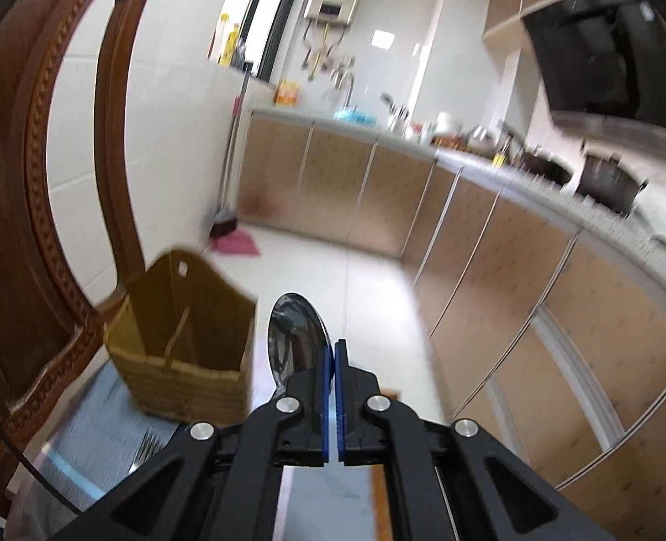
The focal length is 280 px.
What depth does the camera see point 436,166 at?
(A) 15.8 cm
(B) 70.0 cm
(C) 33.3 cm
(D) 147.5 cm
(D) 147.5 cm
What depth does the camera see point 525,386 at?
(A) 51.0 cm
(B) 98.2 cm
(A) 51.0 cm
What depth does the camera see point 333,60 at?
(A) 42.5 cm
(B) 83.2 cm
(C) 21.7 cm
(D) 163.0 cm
(D) 163.0 cm
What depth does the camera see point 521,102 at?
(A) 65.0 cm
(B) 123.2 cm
(B) 123.2 cm
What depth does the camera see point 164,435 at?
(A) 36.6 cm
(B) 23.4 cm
(B) 23.4 cm
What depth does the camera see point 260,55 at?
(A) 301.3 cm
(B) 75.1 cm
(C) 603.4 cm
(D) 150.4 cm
(D) 150.4 cm
